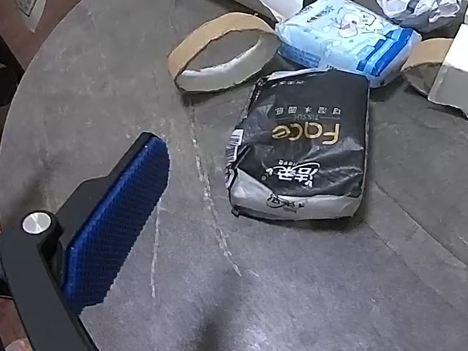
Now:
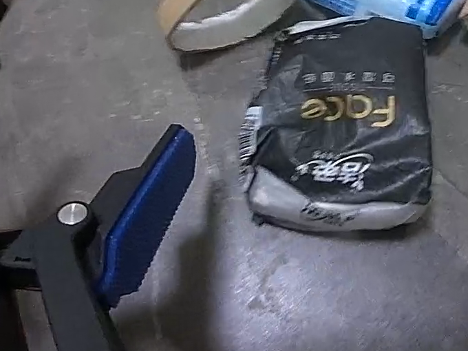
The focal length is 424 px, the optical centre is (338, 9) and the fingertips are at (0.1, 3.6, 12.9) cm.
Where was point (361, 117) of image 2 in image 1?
[314, 137]
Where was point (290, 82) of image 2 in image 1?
[265, 113]
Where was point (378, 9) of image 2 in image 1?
[335, 63]
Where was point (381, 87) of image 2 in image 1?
[331, 117]
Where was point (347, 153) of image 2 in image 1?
[302, 162]
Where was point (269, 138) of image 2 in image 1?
[247, 151]
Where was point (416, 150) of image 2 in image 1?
[352, 161]
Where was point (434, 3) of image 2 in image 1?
[379, 59]
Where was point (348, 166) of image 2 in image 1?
[302, 170]
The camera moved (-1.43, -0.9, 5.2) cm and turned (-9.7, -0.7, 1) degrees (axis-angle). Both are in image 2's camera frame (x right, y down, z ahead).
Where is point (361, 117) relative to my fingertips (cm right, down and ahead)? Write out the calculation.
In image 1: (314, 137)
Lens distortion: small
Corrected for the turn = (314, 137) rotated by (9.7, 0.7, -1) degrees = (322, 62)
Parallax in y = 62 − 117 = -55 px
Pixels from centre = 62 − 9 = 53 px
Depth = (focal length × move down − pixels from centre × move ahead) ÷ parallax = (424 × (-0.9) − 53 × 5.2) ÷ (-55) = (-381.6 − 275.6) ÷ (-55) = -657.2 ÷ (-55) = 11.9 cm
Right of the camera = (x − centre x) × depth ÷ focal length = (361 − 338) × 11.9 ÷ 424 = 0.6 cm
Down from the camera = (y − centre y) × depth ÷ focal length = (117 − 9) × 11.9 ÷ 424 = 3.0 cm
From the fingertips = (right, down, depth) − fingertips = (0.6, 3.0, 11.9) − (0.1, 3.6, 12.9) = (0.5, -0.6, -1.0) cm
Would closing now pinch that exact spot? yes
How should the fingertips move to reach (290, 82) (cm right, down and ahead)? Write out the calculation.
In image 1: (265, 113)
Lens distortion: too large to triangulate
Depth ≈ 14.1 cm
Right of the camera = (x − centre x) × depth ÷ focal length = (290 − 338) × 14.1 ÷ 424 = -1.6 cm
Down from the camera = (y − centre y) × depth ÷ focal length = (82 − 9) × 14.1 ÷ 424 = 2.4 cm
From the fingertips = (right, down, depth) − fingertips = (-1.6, 2.4, 14.1) − (0.1, 3.6, 12.9) = (-1.7, -1.2, 1.2) cm
Would closing now pinch that exact spot? maybe
